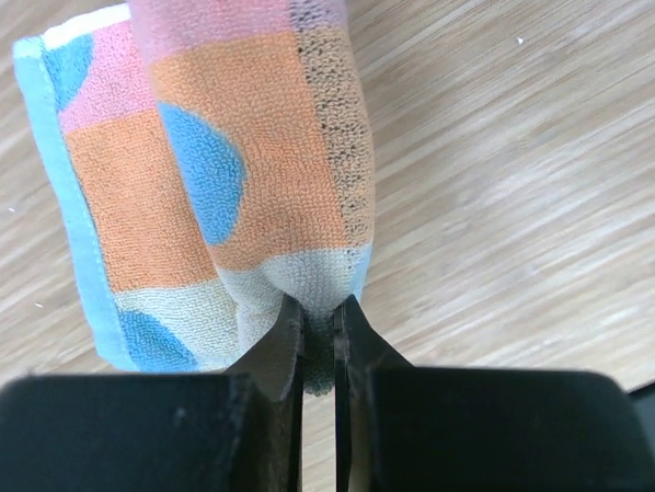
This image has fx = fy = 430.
Prompt: Say the depth of the surface at column 145, row 93. (in inches) Answer in a sentence.
Response: That's 6.0 inches.

Prompt: what is distance of the surface at column 358, row 24 to the camera
(in inches) Tell me briefly.
Response: Approximately 5.9 inches.

Prompt: the depth at the surface at column 595, row 240? (in inches) Tell me briefly.
Response: Approximately 6.4 inches.

Prompt: If you stretched a string from the surface at column 619, row 114 straight to the surface at column 122, row 282, how long would it be? (in inches) Tell me briefly.
Response: Best guess: 7.7 inches.

Prompt: Length of the straight line joining the surface at column 145, row 93 and the surface at column 638, row 334? (in inches) Answer in a sentence.
Response: The distance is about 8.3 inches.

Prompt: is the camera less than 3.9 inches away from the surface at column 66, row 183
(yes/no)
Response: no

Prompt: From where this photo was taken, how far away is the surface at column 122, row 282? (in inches) Answer in a sentence.
Response: Its depth is about 6.6 inches.

Prompt: Let me check the distance from the surface at column 595, row 240 to the surface at column 358, row 24. (in inches) Tell me briefly.
Response: Estimated: 4.7 inches.

